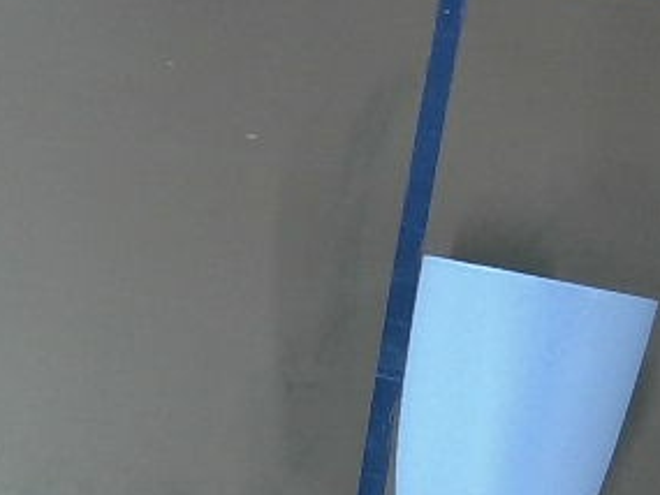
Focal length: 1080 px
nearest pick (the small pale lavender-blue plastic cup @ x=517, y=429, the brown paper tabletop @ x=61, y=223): the small pale lavender-blue plastic cup
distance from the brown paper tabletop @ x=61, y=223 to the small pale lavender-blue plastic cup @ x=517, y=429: 181 millimeters
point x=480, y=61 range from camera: 412 millimeters
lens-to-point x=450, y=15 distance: 412 millimeters
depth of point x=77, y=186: 397 millimeters
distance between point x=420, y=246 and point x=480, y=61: 73 millimeters
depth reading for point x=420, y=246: 406 millimeters
